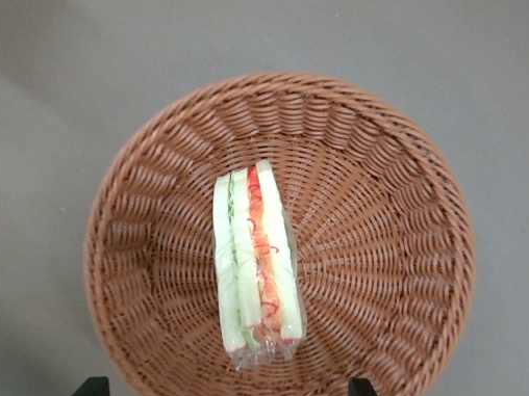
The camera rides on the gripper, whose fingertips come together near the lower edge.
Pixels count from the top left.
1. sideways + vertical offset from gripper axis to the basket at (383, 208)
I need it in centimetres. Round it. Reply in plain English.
Needs 11 cm right and 6 cm up to point at the basket.
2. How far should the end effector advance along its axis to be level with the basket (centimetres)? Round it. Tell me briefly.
Still 18 cm.
